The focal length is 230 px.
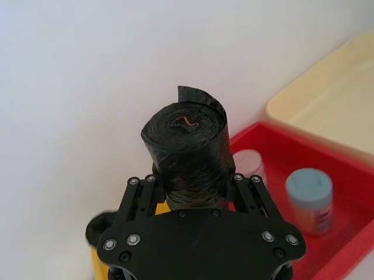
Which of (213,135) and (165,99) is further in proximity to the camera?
(165,99)

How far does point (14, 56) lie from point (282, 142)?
382mm

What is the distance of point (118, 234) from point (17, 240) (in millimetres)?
260

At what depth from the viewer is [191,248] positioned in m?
0.103

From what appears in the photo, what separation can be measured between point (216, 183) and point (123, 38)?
23.6 cm

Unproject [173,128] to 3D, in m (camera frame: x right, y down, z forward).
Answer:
(-0.008, -0.008, 0.144)

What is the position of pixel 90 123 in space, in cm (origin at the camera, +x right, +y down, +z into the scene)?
(-12.5, -2.2, 29.9)

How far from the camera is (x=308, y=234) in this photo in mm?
303

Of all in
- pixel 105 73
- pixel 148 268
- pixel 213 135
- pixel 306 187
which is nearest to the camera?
pixel 148 268

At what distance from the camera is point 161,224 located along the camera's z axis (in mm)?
118

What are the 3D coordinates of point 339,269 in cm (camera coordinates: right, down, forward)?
(14.3, 12.2, 21.3)

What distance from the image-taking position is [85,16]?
0.265 metres

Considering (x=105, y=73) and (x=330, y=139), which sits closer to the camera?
(x=105, y=73)

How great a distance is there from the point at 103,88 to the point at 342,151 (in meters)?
0.327

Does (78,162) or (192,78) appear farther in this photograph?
(192,78)

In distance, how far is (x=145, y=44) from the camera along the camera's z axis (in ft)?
1.024

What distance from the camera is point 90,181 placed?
318 mm

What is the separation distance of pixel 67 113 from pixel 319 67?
493mm

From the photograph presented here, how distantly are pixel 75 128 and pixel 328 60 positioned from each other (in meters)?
0.516

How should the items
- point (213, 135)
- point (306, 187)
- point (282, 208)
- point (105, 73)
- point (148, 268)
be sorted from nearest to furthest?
point (148, 268) < point (213, 135) < point (306, 187) < point (105, 73) < point (282, 208)

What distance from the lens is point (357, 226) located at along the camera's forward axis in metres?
0.287

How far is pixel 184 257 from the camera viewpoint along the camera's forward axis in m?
0.100

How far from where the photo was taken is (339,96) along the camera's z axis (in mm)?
488
